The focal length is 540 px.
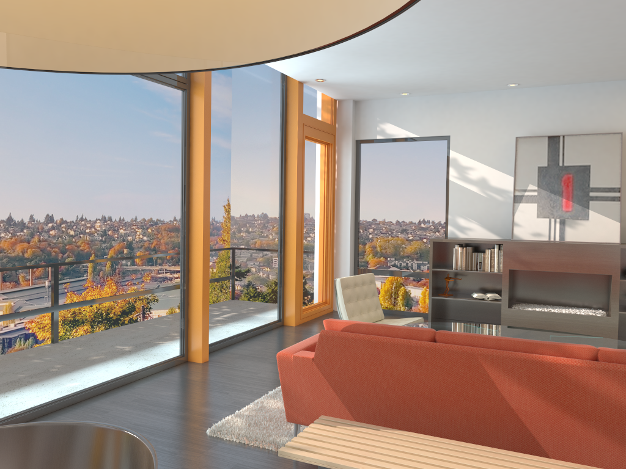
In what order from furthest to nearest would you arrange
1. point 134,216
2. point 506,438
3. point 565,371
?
1. point 134,216
2. point 506,438
3. point 565,371

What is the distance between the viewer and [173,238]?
201 inches

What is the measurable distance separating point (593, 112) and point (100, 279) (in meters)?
6.03

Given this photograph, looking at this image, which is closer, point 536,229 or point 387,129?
point 536,229

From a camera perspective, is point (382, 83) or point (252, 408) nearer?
point (252, 408)

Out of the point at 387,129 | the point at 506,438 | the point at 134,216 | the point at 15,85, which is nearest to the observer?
the point at 506,438

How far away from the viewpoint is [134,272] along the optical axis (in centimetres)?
465

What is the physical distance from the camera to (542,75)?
6443mm

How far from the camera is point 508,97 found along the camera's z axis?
7178 mm

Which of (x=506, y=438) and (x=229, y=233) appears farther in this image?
(x=229, y=233)

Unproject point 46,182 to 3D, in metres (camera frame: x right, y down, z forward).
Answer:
(-1.89, -0.33, 3.85)

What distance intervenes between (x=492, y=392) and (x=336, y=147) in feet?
19.2

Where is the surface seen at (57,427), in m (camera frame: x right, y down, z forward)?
(-0.60, 0.46, 1.27)

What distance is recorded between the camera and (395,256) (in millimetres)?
7969

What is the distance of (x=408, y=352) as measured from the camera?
112 inches

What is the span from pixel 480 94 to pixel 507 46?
6.54ft

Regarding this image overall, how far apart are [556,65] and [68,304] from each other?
216 inches

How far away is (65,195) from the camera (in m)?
4.00

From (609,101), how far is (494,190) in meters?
1.72

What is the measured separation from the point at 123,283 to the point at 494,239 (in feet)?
15.5

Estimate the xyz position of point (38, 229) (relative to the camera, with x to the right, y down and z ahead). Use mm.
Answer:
(-1927, -3, 3802)

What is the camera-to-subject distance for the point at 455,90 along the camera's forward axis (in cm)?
730

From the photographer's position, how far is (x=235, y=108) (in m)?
5.98
